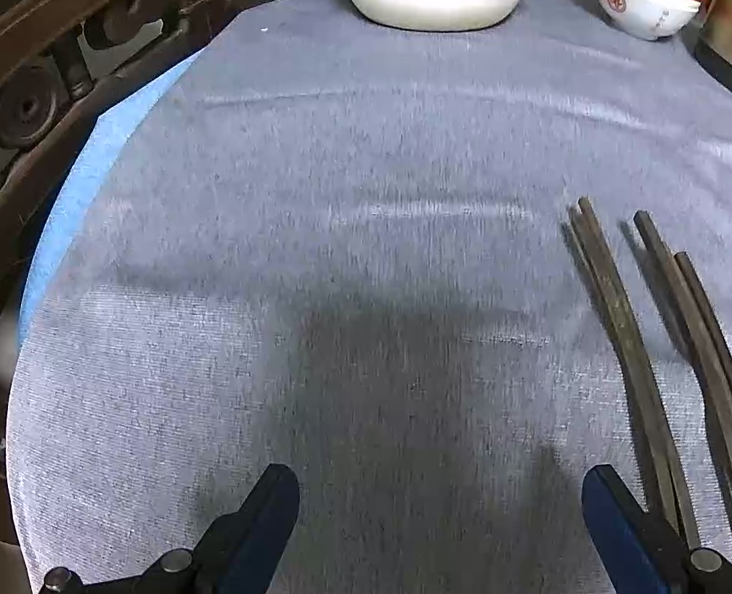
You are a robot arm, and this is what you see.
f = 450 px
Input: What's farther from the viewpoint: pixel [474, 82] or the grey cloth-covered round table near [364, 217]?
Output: pixel [474, 82]
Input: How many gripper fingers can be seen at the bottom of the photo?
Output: There are two gripper fingers.
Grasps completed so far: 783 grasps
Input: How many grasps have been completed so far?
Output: 783 grasps
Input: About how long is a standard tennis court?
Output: A standard tennis court is about 23.8 metres long.
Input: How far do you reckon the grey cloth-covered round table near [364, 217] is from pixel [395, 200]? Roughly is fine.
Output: about 0.02 meters
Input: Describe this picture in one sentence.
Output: A gripper is held over a table covered in grey cloth, with some dark sticks lying on the right and parts of pale bowl-like dishes at the far edge.
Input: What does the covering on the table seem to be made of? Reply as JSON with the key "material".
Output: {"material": "fabric"}
